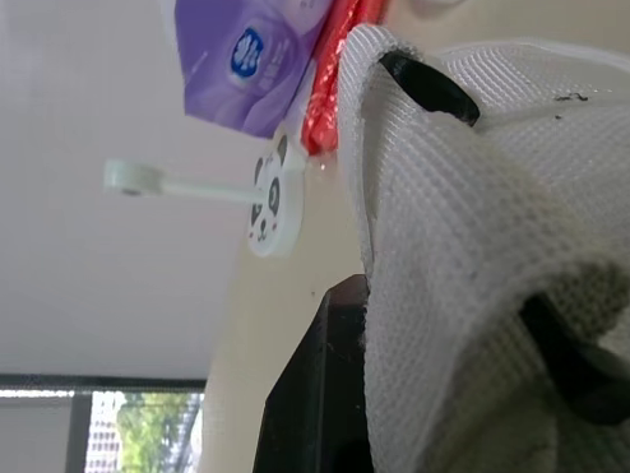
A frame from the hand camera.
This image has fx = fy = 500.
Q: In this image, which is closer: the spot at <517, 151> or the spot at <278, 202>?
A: The spot at <517, 151>
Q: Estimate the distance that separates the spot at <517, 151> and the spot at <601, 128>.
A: 1.6 cm
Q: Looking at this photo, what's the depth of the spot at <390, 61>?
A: 7.0 cm
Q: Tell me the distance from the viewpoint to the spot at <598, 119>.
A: 7.7 cm
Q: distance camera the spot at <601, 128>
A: 7.5 cm
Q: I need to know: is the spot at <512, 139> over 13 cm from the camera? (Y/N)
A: N
